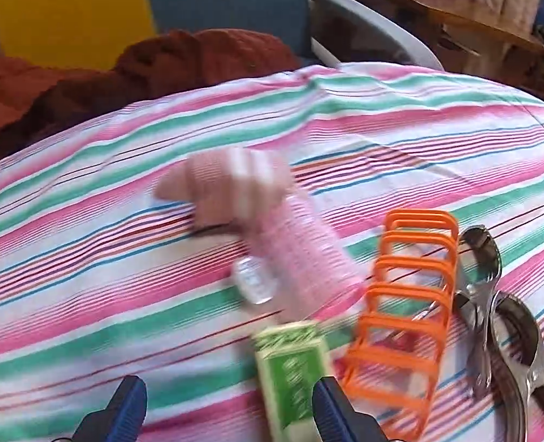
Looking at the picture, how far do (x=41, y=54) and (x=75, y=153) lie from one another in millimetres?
579

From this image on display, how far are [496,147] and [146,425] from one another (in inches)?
14.88

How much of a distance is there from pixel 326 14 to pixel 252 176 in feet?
2.141

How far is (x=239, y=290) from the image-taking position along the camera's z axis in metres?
0.185

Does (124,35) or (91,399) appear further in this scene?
(124,35)

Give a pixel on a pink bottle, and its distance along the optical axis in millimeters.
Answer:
[300, 256], 171 millimeters

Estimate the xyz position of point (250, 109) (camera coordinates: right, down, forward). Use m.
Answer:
(-0.017, -0.102, 0.290)

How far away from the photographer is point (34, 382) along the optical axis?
0.145 meters

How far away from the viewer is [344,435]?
7.7 cm

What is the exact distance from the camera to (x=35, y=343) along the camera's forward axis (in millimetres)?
160

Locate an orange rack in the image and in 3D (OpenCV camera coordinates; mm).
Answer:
(403, 321), at (66, 46, 151)

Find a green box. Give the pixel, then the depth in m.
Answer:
[295, 396], 0.127 m

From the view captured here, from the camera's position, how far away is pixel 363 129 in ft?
0.900

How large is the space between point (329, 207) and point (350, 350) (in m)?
0.099

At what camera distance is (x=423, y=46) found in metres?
0.458

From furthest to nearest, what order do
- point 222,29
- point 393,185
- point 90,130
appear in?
point 222,29 → point 90,130 → point 393,185

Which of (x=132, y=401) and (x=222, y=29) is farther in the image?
(x=222, y=29)

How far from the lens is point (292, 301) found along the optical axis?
16.6 cm

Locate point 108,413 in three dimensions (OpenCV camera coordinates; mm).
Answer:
(-47, 55, 76)

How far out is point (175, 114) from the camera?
11.44 inches
